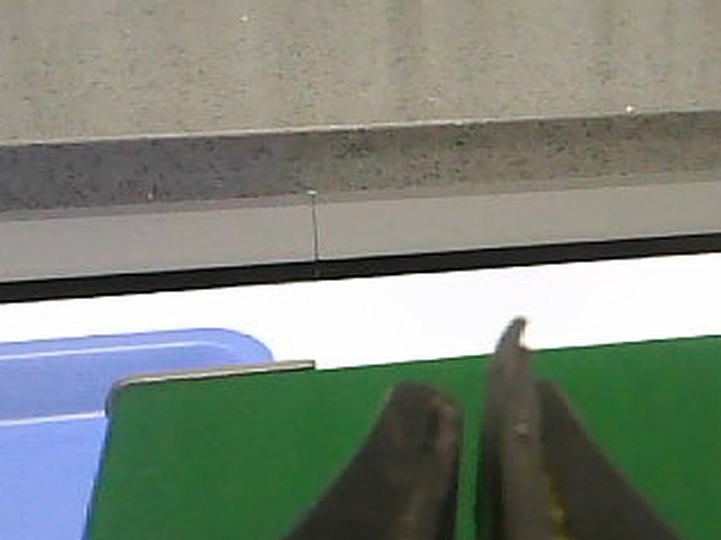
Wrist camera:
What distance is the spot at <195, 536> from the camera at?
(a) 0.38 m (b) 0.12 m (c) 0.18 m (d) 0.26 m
a
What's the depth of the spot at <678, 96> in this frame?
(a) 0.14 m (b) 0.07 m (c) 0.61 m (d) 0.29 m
c
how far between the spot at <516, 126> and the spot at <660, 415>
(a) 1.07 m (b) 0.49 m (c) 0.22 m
c
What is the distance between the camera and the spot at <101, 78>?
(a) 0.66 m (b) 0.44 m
a
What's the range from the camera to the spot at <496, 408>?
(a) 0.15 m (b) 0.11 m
b
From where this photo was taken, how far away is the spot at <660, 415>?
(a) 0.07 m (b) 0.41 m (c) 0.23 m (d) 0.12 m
b
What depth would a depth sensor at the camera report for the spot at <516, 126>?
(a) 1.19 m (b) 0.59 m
b
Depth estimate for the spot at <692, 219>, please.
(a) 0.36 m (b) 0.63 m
b
